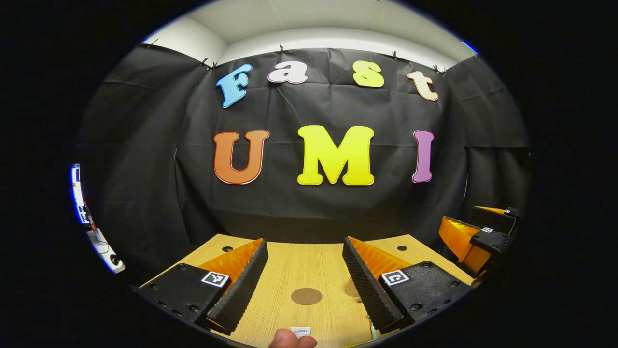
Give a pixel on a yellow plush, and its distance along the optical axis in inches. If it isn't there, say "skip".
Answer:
skip
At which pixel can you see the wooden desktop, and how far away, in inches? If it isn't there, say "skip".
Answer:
(x=289, y=266), 19 inches
